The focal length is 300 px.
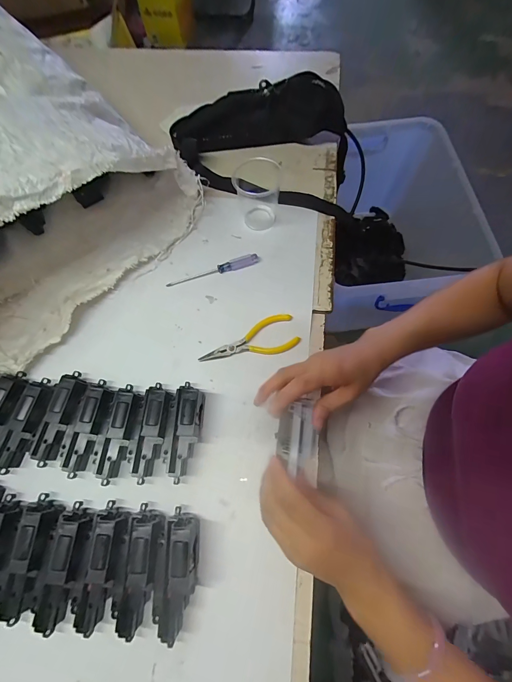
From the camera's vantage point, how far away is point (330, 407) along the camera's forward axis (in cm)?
32.1

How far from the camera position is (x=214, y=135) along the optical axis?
473 mm

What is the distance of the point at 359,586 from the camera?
0.26 m

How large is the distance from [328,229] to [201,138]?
254mm

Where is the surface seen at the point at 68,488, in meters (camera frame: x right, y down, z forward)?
(-0.209, 0.165, 0.333)

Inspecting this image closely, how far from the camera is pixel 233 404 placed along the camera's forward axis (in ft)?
1.19

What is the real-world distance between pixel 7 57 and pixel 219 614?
694 mm

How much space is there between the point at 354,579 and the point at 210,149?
0.59 m

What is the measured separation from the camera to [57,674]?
10.78 inches

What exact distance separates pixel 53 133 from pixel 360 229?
1.13 m

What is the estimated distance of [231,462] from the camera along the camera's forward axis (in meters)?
0.34

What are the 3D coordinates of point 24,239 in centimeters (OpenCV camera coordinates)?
(-33.5, -14.6, 43.2)

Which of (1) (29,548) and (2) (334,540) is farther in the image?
(1) (29,548)

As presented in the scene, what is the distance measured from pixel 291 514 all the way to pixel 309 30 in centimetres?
186.6

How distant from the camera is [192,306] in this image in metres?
0.40

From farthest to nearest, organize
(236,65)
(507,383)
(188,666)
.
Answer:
1. (236,65)
2. (188,666)
3. (507,383)

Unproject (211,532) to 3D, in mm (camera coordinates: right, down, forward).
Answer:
(-47, 201, 315)

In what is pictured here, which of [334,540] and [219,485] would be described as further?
[219,485]

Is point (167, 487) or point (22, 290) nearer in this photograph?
point (167, 487)

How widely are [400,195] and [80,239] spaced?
3.723 ft

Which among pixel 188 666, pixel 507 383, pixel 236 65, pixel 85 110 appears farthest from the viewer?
pixel 236 65

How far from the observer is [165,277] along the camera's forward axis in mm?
411

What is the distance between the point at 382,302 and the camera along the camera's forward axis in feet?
2.62
